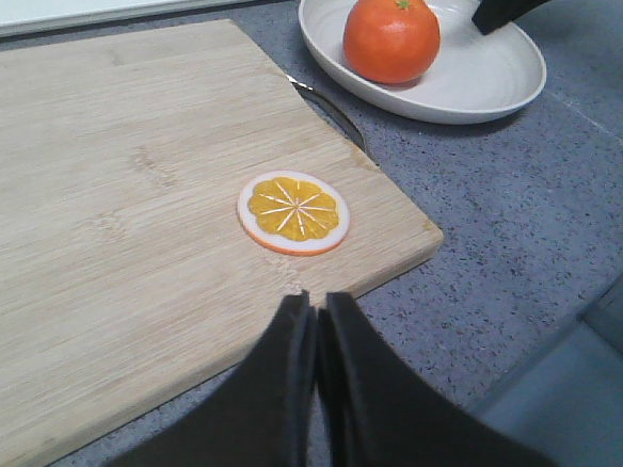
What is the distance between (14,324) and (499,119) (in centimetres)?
34.2

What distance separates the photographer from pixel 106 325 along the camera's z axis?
22.2 centimetres

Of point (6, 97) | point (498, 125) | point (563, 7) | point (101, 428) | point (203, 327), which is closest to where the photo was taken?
point (101, 428)

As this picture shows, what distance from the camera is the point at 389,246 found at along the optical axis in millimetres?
272

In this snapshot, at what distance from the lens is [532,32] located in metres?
0.507

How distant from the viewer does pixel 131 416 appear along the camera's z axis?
0.207 m

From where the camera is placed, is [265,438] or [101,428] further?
[101,428]

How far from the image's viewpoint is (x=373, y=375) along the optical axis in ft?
0.275

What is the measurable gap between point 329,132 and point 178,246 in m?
0.124

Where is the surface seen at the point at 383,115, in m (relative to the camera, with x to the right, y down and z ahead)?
(0.052, -0.086, 0.375)

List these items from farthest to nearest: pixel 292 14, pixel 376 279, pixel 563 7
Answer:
pixel 563 7
pixel 292 14
pixel 376 279

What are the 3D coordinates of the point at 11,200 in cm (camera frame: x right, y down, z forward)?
(-14.2, -1.6, 25.1)

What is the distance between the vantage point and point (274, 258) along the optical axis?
10.06 inches

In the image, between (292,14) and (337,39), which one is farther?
(292,14)

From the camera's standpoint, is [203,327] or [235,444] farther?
[203,327]

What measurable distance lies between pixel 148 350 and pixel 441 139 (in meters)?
0.245

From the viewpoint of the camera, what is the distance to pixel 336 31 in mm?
426

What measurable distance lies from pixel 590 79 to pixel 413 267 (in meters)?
0.309

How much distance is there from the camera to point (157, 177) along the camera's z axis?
277mm

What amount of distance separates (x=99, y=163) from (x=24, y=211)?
0.045 m

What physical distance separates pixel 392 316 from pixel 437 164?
0.130m

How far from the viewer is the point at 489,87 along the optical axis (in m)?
0.420

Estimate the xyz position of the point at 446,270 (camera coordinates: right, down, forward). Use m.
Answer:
(0.074, 0.020, 0.286)
